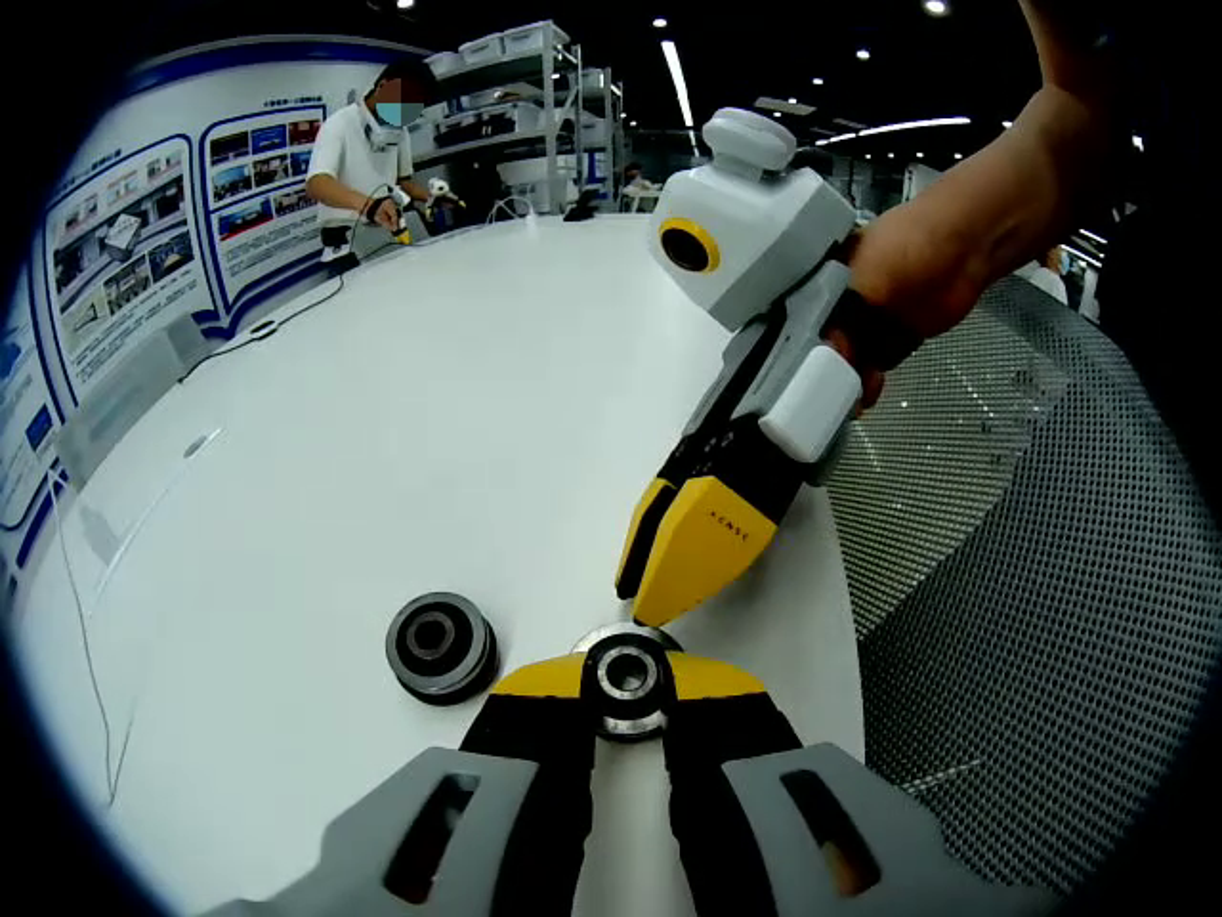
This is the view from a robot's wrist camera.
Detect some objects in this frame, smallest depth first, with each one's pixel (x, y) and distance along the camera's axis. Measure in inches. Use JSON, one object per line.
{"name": "silver metal ring", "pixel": [625, 673], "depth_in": 4.8}
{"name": "white storage bin", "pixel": [531, 170], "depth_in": 81.7}
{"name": "white storage bin", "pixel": [592, 128], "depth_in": 96.4}

